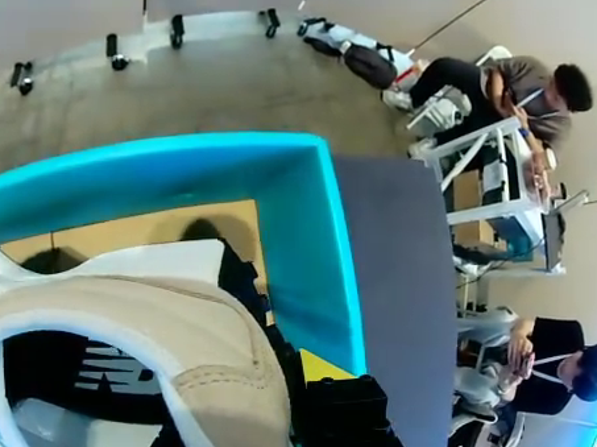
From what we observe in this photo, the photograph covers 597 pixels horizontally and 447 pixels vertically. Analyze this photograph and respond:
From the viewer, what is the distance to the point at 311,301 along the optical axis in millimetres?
190

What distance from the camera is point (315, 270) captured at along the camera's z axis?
179 mm

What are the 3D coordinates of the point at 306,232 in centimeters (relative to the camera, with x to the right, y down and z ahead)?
(0.5, 0.6, 18.4)

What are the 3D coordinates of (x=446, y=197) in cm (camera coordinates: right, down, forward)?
(66.2, -13.0, 112.0)

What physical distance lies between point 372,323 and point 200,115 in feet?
3.47

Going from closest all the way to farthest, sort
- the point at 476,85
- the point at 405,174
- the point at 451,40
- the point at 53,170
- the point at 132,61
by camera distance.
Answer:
the point at 53,170
the point at 405,174
the point at 132,61
the point at 476,85
the point at 451,40

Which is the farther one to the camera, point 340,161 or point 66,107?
point 66,107

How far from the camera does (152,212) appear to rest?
23.3cm

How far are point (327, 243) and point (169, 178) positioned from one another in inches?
4.24

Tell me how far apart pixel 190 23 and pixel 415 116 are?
142.3 centimetres

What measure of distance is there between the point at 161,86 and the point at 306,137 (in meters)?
1.17

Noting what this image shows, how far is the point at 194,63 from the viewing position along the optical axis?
1.07 meters

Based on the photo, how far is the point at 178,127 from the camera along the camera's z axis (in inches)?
39.83

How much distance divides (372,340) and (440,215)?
0.23 meters

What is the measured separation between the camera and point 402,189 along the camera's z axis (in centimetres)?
38.3

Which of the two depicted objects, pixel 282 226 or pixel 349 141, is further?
pixel 349 141

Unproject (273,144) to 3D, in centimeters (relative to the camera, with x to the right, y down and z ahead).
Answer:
(-1.3, -4.4, 14.8)

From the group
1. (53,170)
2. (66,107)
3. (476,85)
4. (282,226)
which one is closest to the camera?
(53,170)

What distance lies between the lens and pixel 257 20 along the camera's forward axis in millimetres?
1260

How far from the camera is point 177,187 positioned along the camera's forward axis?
18.6cm

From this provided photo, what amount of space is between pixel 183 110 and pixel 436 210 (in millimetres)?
1037

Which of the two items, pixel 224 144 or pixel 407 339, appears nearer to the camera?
pixel 224 144

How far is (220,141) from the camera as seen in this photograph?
136 mm
